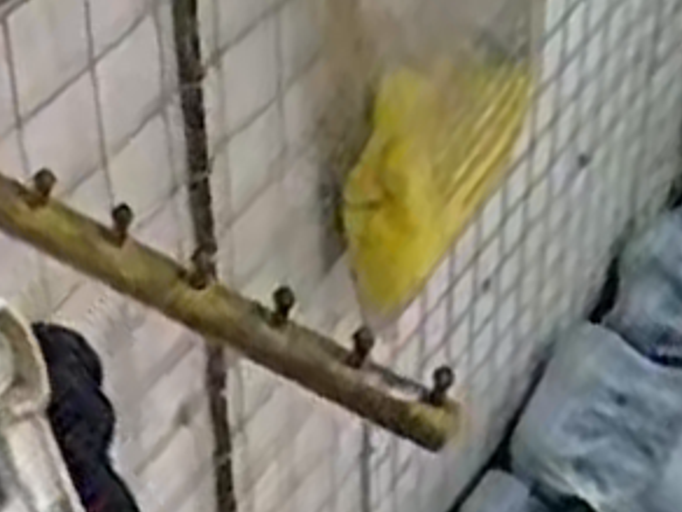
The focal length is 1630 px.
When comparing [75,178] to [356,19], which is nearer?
[75,178]

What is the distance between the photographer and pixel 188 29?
2.822ft

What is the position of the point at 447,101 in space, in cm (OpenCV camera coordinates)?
(7.1, -10.3, 109.3)

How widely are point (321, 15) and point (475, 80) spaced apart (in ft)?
0.704

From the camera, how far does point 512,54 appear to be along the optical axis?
3.898 feet

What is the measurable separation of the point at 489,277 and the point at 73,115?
0.726 metres

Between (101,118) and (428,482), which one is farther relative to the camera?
(428,482)

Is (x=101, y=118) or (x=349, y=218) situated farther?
(x=349, y=218)

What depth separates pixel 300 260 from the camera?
1.034 metres

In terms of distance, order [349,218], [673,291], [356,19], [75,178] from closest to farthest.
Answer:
[75,178], [356,19], [349,218], [673,291]

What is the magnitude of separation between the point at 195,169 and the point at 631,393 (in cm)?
83.9

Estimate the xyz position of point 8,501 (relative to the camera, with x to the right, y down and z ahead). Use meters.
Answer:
(-0.056, 0.042, 0.275)

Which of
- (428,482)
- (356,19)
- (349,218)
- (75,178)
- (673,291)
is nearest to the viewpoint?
(75,178)

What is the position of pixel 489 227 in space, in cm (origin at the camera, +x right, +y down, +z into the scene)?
(12.8, -2.4, 140.8)

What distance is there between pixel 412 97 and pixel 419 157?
4.1 cm

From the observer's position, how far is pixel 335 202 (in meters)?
1.047

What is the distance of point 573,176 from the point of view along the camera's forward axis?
158.4 centimetres

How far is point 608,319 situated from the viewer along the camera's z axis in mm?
1708

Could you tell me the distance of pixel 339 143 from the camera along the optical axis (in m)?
1.022

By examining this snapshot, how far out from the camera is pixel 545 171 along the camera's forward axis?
1516 millimetres

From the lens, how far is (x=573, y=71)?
4.783 ft

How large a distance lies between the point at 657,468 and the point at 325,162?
0.672m

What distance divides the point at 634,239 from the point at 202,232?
35.63 inches
